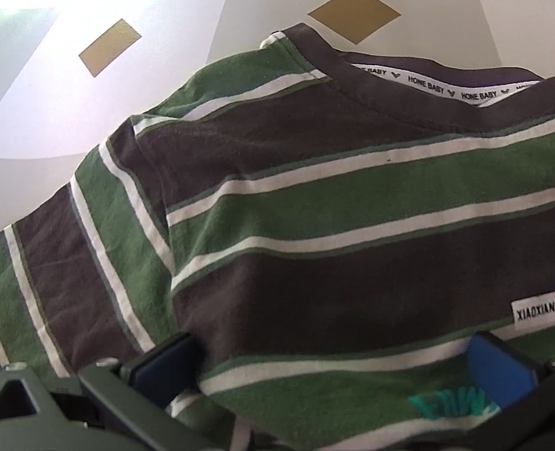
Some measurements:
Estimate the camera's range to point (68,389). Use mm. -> Its depth is about 88 millimetres.
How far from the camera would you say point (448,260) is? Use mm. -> 151 millimetres.
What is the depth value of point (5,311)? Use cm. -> I'd say 17.8 centimetres.
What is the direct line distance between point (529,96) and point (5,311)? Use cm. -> 28.2 centimetres or so.
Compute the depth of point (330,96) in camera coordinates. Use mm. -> It's about 186 millimetres away.
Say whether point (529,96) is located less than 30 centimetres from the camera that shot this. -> yes
